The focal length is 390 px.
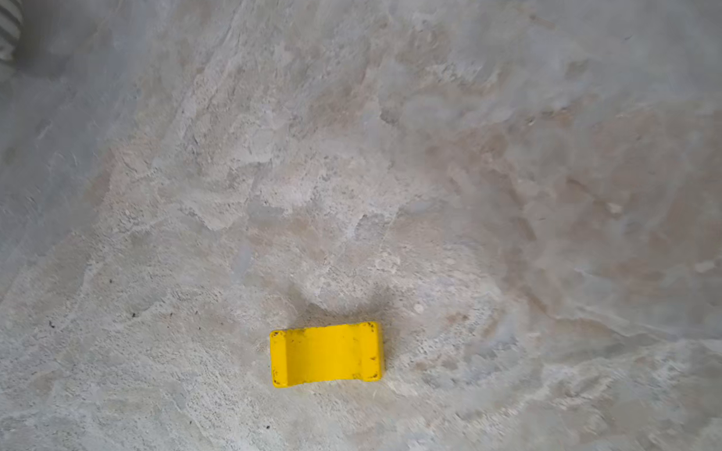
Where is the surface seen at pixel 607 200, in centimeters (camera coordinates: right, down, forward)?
(14.1, -1.2, 22.4)

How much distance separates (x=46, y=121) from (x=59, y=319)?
5.12 inches

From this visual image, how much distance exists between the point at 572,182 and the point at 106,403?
12.26 inches

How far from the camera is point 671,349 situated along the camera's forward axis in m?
0.20

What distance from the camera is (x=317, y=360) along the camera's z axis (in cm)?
21.3

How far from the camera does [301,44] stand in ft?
0.89

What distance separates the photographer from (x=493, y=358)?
0.702ft

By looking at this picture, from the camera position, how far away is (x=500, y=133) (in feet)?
0.79

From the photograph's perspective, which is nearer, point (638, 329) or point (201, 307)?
point (638, 329)

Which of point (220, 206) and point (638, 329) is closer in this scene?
point (638, 329)

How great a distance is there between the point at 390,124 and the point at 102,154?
0.19 m

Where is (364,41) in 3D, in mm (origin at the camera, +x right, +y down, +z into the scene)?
(2, -107, 266)

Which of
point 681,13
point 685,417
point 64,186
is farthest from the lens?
point 64,186

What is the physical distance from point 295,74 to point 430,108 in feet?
0.30

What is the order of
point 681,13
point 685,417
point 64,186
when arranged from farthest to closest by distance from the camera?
point 64,186
point 681,13
point 685,417

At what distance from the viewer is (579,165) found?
0.23 metres

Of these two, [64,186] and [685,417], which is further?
[64,186]

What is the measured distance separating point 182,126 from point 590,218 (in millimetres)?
260

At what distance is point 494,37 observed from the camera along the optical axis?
10.03 inches

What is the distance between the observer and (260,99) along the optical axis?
0.27 metres

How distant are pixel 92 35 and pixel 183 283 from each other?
7.10 inches

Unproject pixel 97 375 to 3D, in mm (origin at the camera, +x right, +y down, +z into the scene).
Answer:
(-169, 91, 244)

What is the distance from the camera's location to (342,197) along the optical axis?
0.25m
